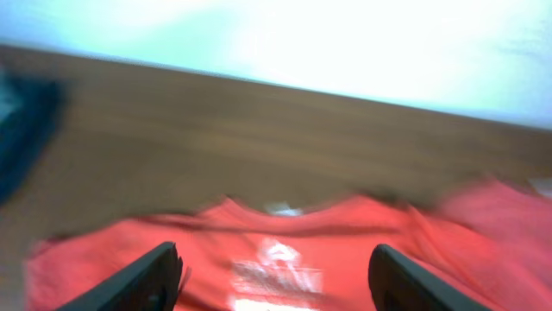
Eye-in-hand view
> In the robot's wrist image, does the tool tip move up or down to aim at the coral cloth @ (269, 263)?
[a] up
[b] down
b
> For alignment with the coral cloth, what lateral step should the arm take in cm?
Left by 0.6 cm.
> How far forward, along the gripper's axis, is the coral cloth from the tips of the jaws?
[a] 19.6 cm
[b] 38.9 cm
a
